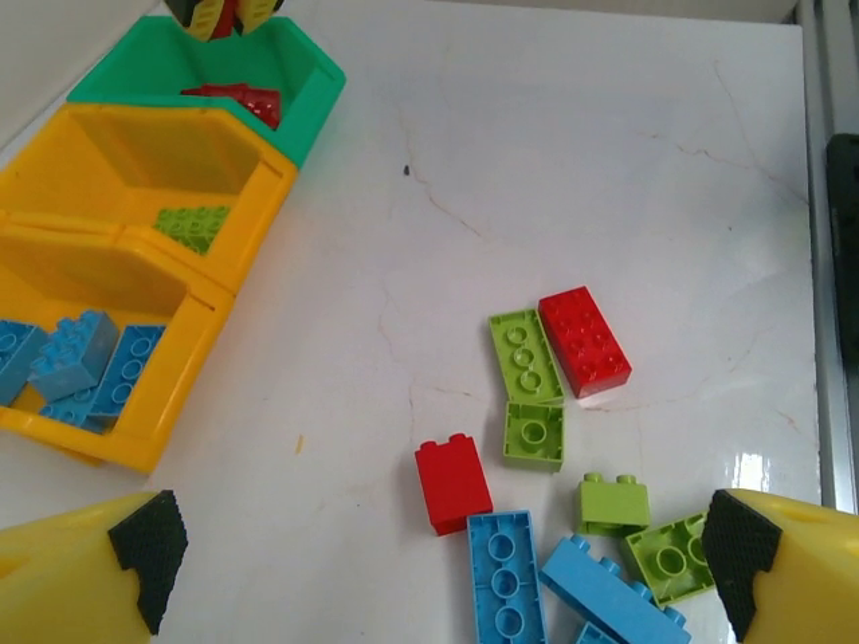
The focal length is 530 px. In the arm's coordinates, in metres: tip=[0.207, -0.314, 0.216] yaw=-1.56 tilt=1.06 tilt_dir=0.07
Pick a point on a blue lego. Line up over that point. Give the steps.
Blue lego: pixel (508, 603)
Spot straight below the gripper: (482, 618)
Error right in the image ≈ 0.012 m
Error up in the image ≈ 0.007 m
Image right, in the arm's axes = (cos(yaw), sin(yaw)) = (cos(-1.56), sin(-1.56)) = (0.011, -1.000)
Image up, in the arm's axes = (-sin(yaw), cos(yaw)) = (1.000, 0.011)
Move = error right × image right + error up × image up = 0.012 × (0.011, -1.000) + 0.007 × (1.000, 0.011) = (0.007, -0.012) m
Target = tip + move = (0.207, -0.314) + (0.007, -0.012) = (0.214, -0.326) m
Distance to move = √(0.007² + (-0.012)²) = 0.014 m
Lined up already (within 0.02 m)? 0.014 < 0.02, so yes
